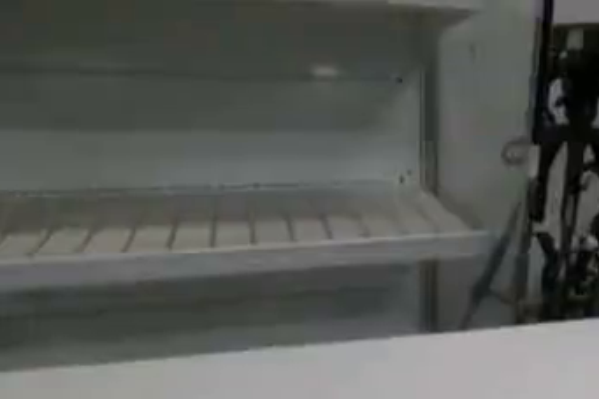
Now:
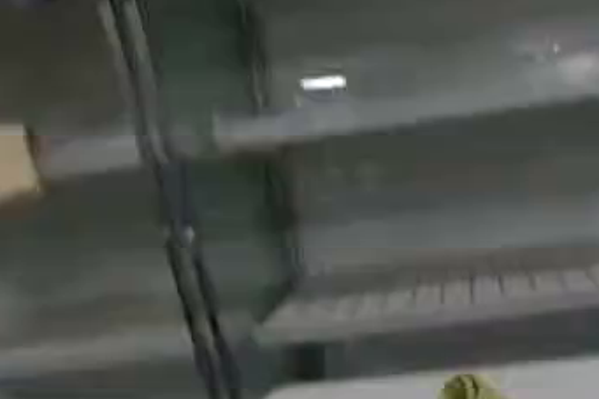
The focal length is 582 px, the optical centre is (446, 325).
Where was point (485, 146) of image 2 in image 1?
[205, 54]
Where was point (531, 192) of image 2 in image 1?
[266, 122]
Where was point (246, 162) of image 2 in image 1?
out of view
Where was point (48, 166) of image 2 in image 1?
out of view
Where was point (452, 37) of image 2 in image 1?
out of view
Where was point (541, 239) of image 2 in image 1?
[278, 182]
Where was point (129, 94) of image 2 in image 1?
out of view
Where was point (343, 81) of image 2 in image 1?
out of view
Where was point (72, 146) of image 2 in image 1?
out of view
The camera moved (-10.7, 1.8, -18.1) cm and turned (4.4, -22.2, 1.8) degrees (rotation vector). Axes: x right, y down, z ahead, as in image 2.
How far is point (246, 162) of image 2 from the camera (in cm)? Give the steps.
Match in image 1: out of view, so can't triangulate
Estimated depth ~ 122.7 cm
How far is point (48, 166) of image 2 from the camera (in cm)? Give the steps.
Match in image 1: out of view, so can't triangulate
Estimated depth ~ 103.8 cm
